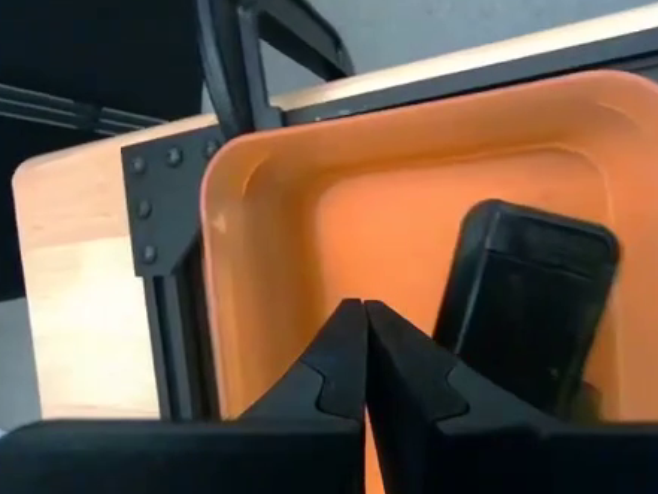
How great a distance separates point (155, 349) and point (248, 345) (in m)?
0.079

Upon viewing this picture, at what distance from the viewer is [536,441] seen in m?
0.037

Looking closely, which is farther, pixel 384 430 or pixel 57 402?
pixel 57 402

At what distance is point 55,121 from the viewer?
0.808 metres

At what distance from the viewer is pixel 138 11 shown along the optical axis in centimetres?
90.9

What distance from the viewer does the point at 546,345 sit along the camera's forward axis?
11.9 cm

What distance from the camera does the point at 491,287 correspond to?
121 mm

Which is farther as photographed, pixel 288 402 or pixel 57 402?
pixel 57 402

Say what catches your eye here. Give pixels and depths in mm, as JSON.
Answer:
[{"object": "orange bin", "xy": [327, 196], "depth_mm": 195}, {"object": "black jar", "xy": [524, 303], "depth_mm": 120}]

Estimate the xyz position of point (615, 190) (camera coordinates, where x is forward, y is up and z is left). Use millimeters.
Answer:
(156, 18, -92)

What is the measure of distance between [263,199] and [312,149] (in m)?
0.027

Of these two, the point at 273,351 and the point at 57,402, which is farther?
the point at 57,402

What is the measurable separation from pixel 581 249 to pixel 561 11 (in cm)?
80.3

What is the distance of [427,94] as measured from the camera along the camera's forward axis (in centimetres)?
16.3

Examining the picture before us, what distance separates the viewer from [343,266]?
197mm

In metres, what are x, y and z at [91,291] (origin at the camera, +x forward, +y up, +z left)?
(0.258, -0.024, 0.129)

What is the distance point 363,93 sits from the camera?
173 millimetres

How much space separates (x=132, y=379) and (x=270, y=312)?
4.90 inches
